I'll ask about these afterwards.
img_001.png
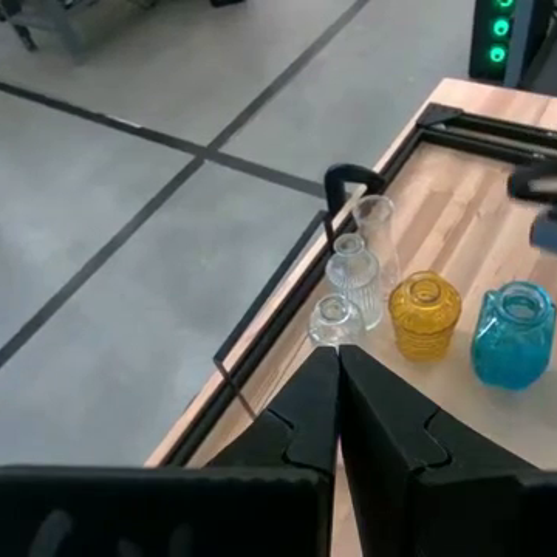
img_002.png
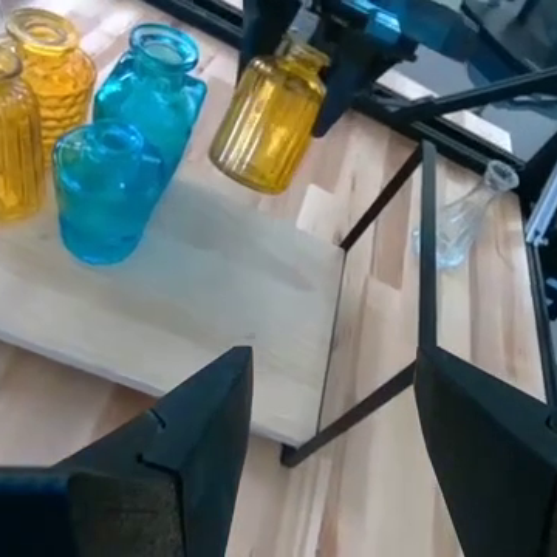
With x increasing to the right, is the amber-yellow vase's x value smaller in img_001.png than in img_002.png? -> no
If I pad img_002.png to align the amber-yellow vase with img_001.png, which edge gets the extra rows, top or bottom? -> top
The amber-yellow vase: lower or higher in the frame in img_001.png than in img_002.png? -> lower
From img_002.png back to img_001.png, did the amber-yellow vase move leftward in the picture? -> no
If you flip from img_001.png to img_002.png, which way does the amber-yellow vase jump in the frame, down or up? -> up
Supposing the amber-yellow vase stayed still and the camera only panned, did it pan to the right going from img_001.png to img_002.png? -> yes
